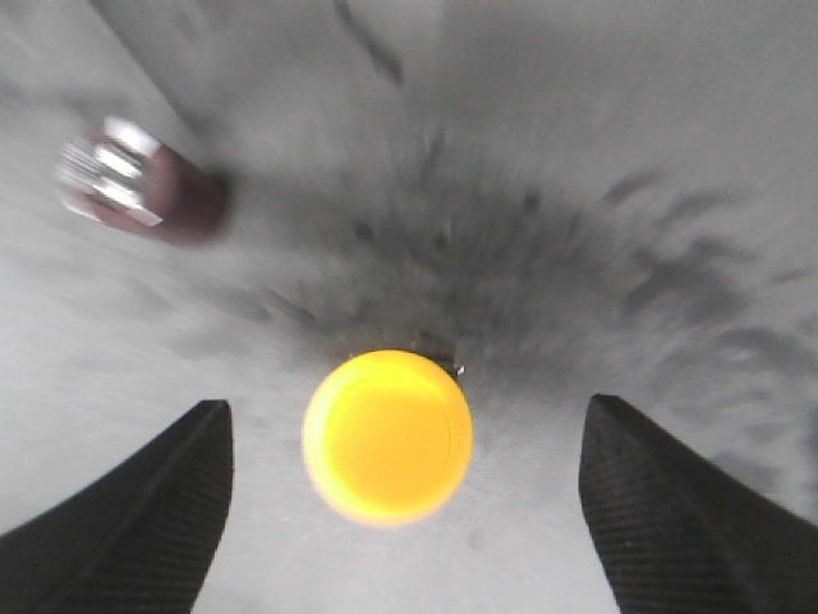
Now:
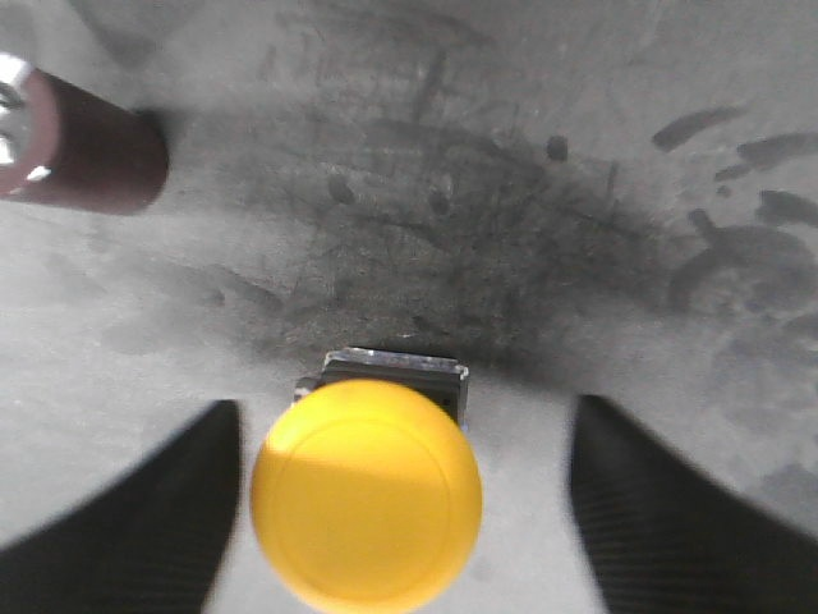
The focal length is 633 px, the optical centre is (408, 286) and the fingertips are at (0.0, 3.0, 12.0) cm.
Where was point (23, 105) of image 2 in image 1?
[153, 169]
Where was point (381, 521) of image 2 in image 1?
[402, 445]
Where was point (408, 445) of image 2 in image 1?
[421, 392]
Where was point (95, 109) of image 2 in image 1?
[189, 171]
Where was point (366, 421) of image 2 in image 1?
[391, 375]
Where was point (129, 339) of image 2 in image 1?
[191, 347]
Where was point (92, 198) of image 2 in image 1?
[169, 235]
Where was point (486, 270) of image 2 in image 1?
[477, 294]
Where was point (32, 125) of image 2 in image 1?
[158, 183]
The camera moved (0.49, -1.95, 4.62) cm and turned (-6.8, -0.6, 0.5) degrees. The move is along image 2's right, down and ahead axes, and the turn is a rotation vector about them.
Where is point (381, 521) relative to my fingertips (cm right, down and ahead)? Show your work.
Same point in image 1: (402, 445)
Lens distortion: small
With the camera's turn undone = (402, 445) rotated by (6.8, 0.6, -0.5) degrees = (410, 367)
Shift in y = 367 - 521 = -154 px
Pixels from centre = 367 - 286 = 81 px
Depth = (focal length * move down - pixels from centre * move ahead) / shift = (633 * (-1.95) - 81 * 4.62) / (-154) = (-1234.35 - 374.22) / (-154) = -1608.57 / (-154) = 10.4 cm
Right of the camera = (x - centre x) * depth / focal length = (381 - 408) * 10.4 / 633 = -0.4 cm
Down from the camera = (y - centre y) * depth / focal length = (521 - 286) * 10.4 / 633 = 3.9 cm
Offset = (right, down, depth) - fingertips = (-0.4, 3.9, 10.4) - (0.0, 3.0, 12.0) = (-0.4, 0.9, -1.6) cm
Between the fingers? yes
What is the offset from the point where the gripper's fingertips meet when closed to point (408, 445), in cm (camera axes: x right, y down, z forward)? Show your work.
Same point in image 1: (421, 392)
Lens distortion: small
With the camera's turn undone = (421, 392) rotated by (6.8, 0.6, -0.5) degrees = (428, 316)
Shift in y = 316 - 445 = -129 px
Pixels from centre = 316 - 286 = 30 px
Depth = (focal length * move down - pixels from centre * move ahead) / shift = (633 * (-1.95) - 30 * 4.62) / (-129) = (-1234.35 - 138.6) / (-129) = -1372.95 / (-129) = 10.6 cm
Right of the camera = (x - centre x) * depth / focal length = (408 - 408) * 10.6 / 633 = 0.0 cm
Down from the camera = (y - centre y) * depth / focal length = (445 - 286) * 10.6 / 633 = 2.7 cm
Offset = (right, down, depth) - fingertips = (0.0, 2.7, 10.6) - (0.0, 3.0, 12.0) = (0.0, -0.3, -1.4) cm
Between the fingers? yes
